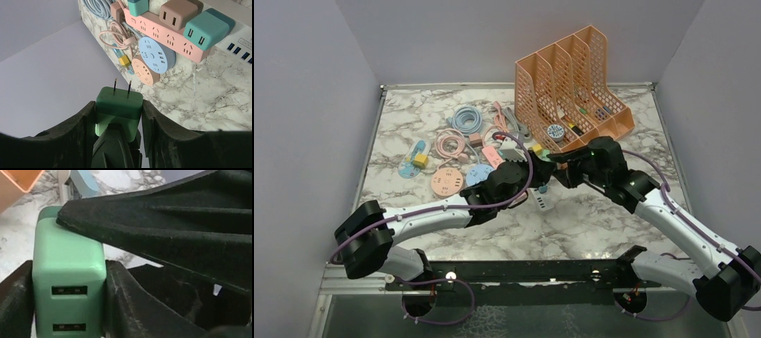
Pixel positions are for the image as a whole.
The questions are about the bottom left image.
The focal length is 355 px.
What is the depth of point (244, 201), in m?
0.161
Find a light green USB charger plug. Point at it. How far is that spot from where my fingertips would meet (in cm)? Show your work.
Where the fingertips would meet: at (69, 268), depth ≈ 14.9 cm
Light green USB charger plug: at (68, 277), depth ≈ 12.2 cm
Forward = object depth − fingertip depth = 12.2 − 14.9 = -2.7 cm
Right of the fingertips ≈ 0.1 cm
Down from the fingertips ≈ 0.0 cm
Straight-line distance = √(forward² + right² + down²) = √((-2.7)² + 0.1² + 0.0²) = 2.7 cm
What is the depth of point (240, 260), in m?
0.120
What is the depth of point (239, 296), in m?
0.147
